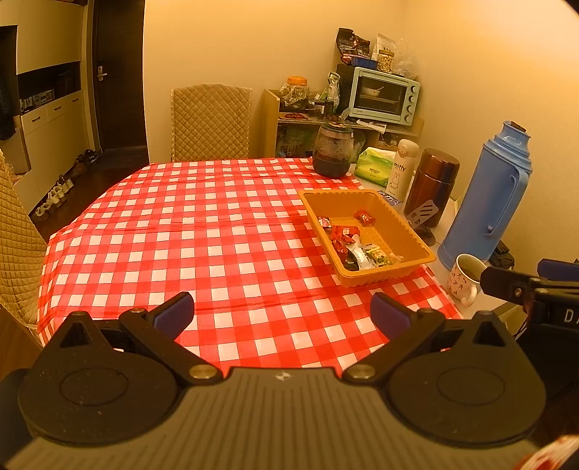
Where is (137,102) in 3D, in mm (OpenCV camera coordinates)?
(-1671, -1461, 2568)

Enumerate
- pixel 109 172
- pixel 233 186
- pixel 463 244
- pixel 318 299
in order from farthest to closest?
pixel 109 172 > pixel 233 186 > pixel 463 244 > pixel 318 299

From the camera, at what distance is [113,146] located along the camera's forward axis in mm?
2814

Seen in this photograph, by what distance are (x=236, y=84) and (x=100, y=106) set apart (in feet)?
7.49

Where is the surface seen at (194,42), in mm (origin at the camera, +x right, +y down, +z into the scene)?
(-495, -1060, 1215)

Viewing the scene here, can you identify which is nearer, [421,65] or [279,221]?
[279,221]

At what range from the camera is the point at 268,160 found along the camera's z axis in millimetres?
917

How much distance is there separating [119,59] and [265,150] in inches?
95.43

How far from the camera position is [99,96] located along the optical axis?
2406mm

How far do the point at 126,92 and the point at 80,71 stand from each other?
2.282ft

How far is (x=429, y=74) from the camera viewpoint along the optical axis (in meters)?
1.21

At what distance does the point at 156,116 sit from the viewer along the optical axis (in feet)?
4.63

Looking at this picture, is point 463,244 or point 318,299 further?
point 463,244

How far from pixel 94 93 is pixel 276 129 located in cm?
271.1

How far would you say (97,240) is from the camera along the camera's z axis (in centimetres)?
49.6

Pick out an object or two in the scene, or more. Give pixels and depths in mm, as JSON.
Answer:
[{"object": "red-and-white checked tablecloth", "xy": [217, 234], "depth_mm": 561}, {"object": "orange plastic tray", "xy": [416, 240], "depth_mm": 505}]

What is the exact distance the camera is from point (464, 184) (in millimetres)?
1125

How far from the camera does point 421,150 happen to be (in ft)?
4.71
